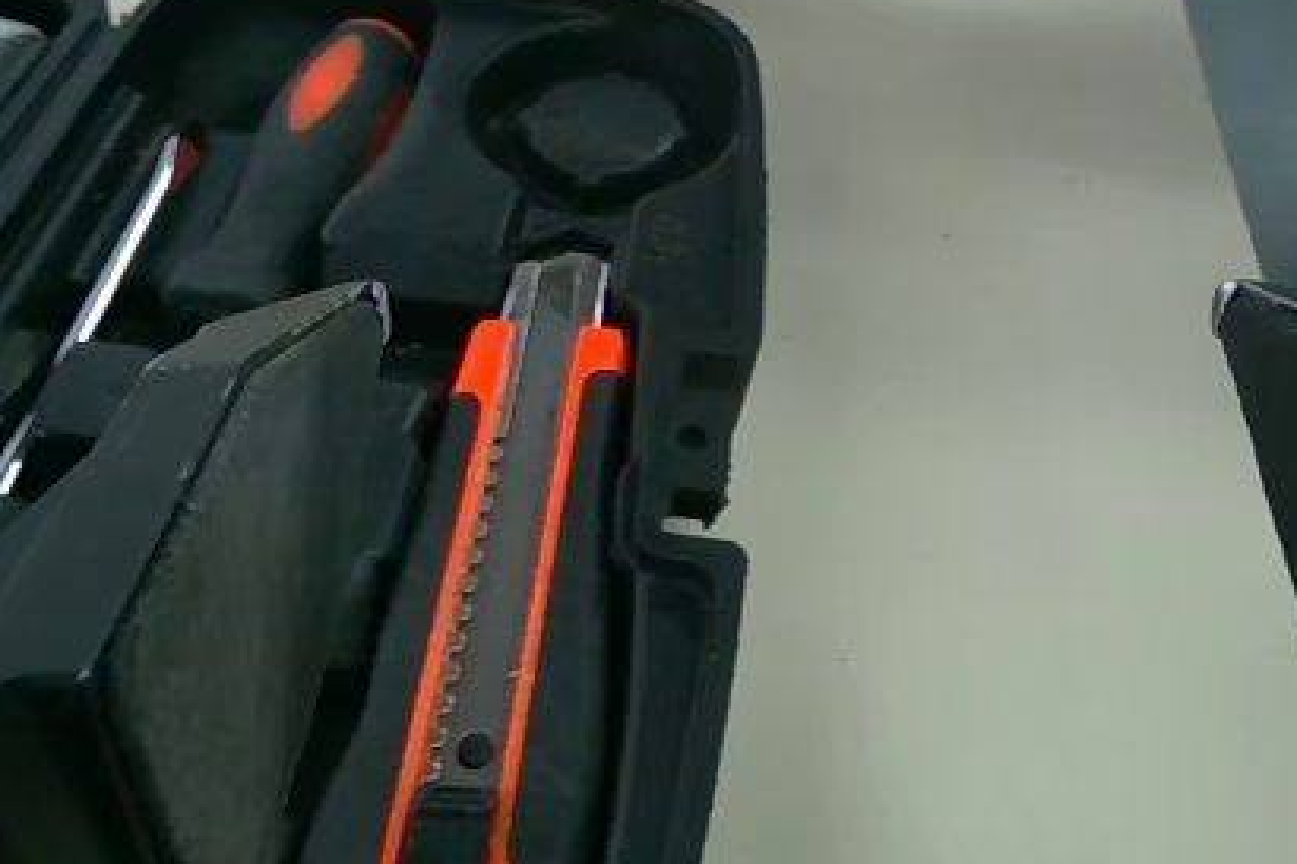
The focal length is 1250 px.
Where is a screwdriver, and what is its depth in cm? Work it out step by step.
Position in the image: (336, 115)
Edges: (255, 149), (337, 198)
Span in pixels = sqrt((337 - 255)^2 + (198 - 149)^2) = 96 px
Physical span ≈ 2.0 cm
Depth = focal length * physical span / span in pixels = 1250 * 2.0 / 96 = 26.0 cm
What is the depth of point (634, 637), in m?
0.18
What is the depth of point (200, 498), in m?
0.07
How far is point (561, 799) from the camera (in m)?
0.17
